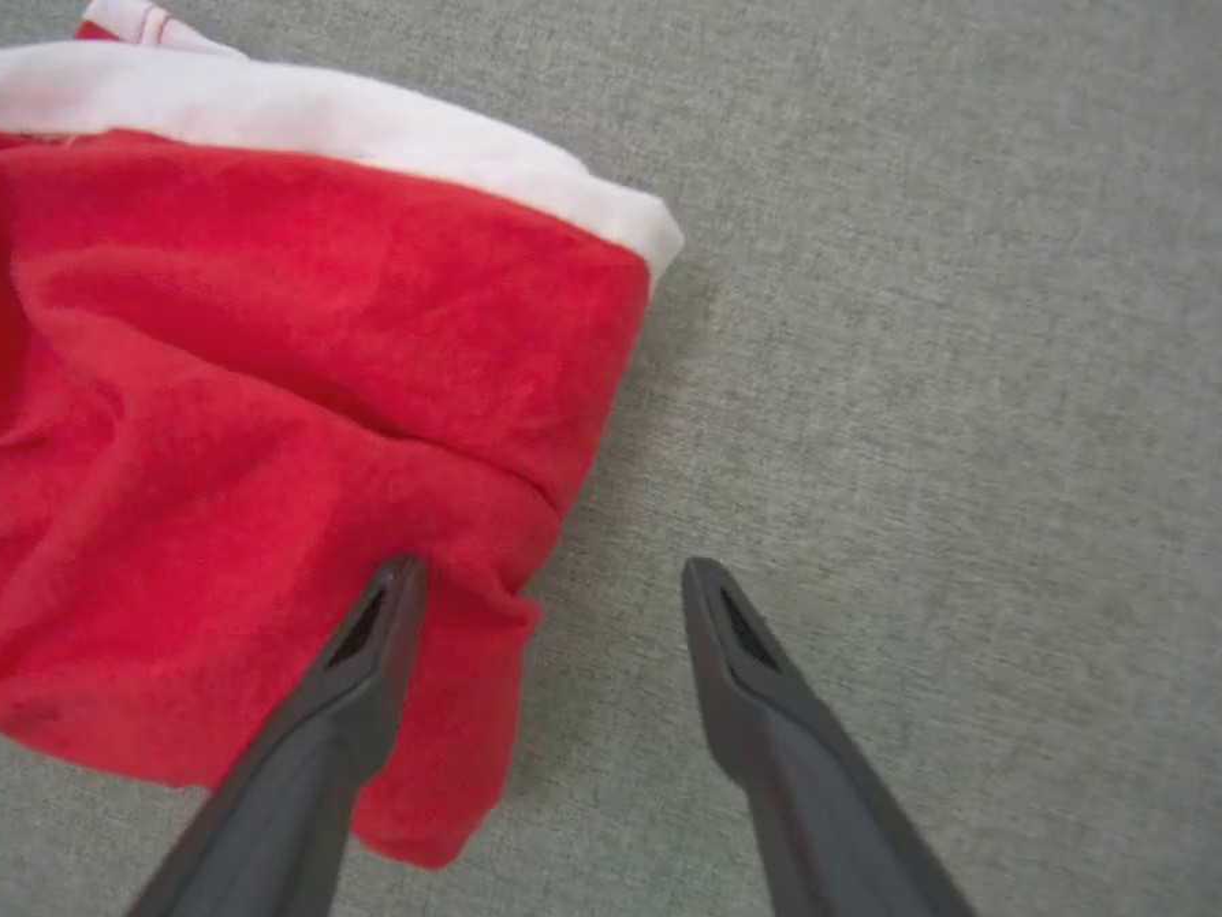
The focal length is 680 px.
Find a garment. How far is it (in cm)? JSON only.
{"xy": [201, 412], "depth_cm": 12.1}
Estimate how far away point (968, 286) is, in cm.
15.1
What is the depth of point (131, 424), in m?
0.12
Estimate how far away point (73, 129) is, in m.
0.14
